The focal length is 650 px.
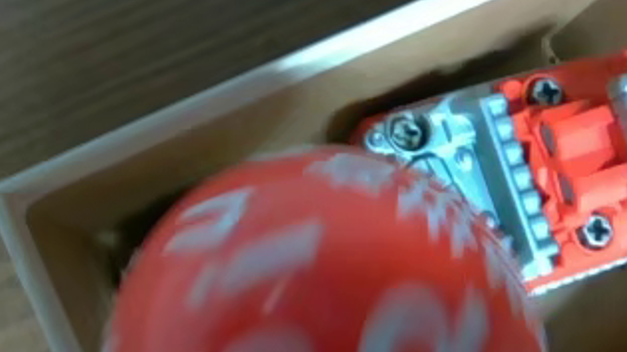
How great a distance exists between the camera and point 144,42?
0.235 meters

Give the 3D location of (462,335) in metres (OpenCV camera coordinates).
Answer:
(0.018, 0.020, 0.079)

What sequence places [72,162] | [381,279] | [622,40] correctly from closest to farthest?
[381,279]
[72,162]
[622,40]

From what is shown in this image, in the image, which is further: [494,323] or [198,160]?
[198,160]

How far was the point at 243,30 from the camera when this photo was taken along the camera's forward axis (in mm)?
240

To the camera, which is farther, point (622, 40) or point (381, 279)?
point (622, 40)

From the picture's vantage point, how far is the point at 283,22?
9.55 inches

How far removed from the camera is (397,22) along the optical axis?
140 millimetres

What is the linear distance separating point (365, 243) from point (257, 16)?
0.175 metres

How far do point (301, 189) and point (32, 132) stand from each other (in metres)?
0.168

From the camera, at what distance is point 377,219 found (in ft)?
0.279

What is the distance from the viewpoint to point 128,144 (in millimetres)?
132

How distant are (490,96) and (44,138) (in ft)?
0.493

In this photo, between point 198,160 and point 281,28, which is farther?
point 281,28

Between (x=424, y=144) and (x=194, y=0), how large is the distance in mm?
113

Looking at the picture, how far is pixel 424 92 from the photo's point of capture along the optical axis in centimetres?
22.1

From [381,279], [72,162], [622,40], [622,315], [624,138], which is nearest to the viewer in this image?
[381,279]

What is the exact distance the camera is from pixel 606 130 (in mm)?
169

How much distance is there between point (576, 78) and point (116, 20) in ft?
0.516

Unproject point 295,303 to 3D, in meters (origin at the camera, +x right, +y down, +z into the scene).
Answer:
(-0.002, 0.015, 0.078)

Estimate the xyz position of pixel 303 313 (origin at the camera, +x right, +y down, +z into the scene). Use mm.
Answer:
(-1, 17, 77)

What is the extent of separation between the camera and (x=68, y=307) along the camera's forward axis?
12.9 cm

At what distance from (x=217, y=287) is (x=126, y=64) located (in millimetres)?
171
